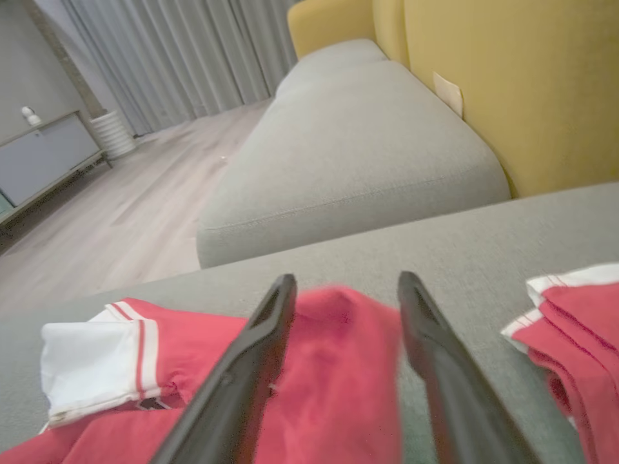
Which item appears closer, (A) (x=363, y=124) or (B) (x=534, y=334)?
(B) (x=534, y=334)

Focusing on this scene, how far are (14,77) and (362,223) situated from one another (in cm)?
335.9

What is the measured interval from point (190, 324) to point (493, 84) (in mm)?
587

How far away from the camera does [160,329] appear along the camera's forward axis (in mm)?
265

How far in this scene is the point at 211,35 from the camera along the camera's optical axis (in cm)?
328.8

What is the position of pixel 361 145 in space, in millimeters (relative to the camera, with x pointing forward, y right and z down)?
(595, 97, -160)

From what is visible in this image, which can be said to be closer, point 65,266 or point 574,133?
point 574,133

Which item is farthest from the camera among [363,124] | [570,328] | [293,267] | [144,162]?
[144,162]

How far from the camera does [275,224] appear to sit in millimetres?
541

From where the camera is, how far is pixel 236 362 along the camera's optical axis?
0.076 metres

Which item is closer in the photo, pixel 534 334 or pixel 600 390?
pixel 600 390

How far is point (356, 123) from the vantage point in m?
0.693

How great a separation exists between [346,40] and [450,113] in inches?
82.82

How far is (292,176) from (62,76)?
3.511 m

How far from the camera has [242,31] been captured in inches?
128.44

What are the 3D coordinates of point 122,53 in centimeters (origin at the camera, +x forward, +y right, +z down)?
(346.4, -186.9, -178.6)

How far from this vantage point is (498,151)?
1.756 ft

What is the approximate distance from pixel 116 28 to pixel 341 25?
2361 millimetres

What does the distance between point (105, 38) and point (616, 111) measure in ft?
13.941

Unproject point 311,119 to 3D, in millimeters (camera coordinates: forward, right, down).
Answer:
(812, 8, -277)

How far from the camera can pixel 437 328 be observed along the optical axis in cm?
7.8

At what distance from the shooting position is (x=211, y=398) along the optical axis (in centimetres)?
6.7

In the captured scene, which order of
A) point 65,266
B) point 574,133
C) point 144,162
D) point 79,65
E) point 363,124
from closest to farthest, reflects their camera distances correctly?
point 574,133
point 363,124
point 65,266
point 144,162
point 79,65
